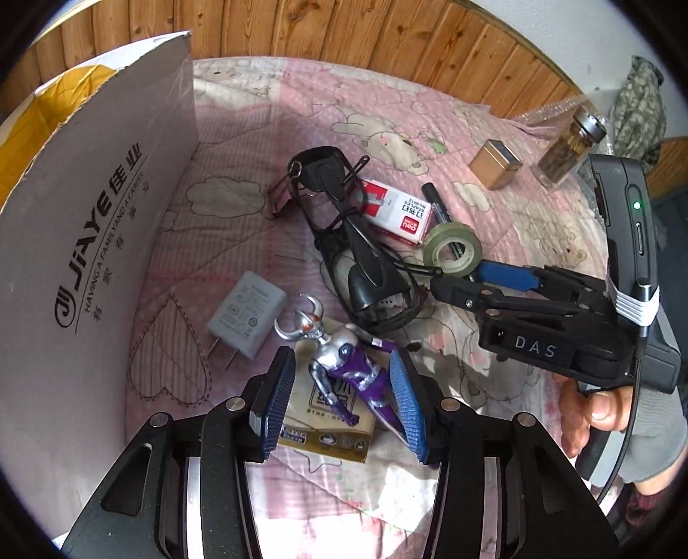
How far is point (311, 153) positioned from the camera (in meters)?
0.18

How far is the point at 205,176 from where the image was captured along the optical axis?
19.3 centimetres

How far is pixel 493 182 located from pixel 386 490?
33.8cm

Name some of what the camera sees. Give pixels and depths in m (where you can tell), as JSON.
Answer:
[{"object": "grey charger", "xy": [247, 318], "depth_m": 0.137}, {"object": "gold packet", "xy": [326, 430], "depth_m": 0.117}, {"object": "large cardboard box", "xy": [86, 240]}, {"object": "glass jar", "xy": [567, 145]}]

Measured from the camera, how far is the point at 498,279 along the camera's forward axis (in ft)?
0.62

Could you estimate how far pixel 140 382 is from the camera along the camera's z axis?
0.12m

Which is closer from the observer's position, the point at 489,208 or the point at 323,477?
the point at 323,477

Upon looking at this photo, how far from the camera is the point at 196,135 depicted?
19.3 centimetres

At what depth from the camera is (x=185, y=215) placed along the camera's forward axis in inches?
6.83

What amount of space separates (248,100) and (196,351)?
11.32 inches

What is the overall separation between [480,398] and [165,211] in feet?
0.92

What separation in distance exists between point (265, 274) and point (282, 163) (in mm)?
111

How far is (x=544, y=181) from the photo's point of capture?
1.180 ft

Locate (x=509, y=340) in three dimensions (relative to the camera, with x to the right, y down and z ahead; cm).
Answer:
(7.6, 2.5, 10.0)

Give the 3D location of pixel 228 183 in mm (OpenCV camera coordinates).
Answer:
(-93, -84, 194)

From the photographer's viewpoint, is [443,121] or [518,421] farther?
[443,121]

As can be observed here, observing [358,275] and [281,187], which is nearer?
[358,275]

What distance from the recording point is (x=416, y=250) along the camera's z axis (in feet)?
0.68
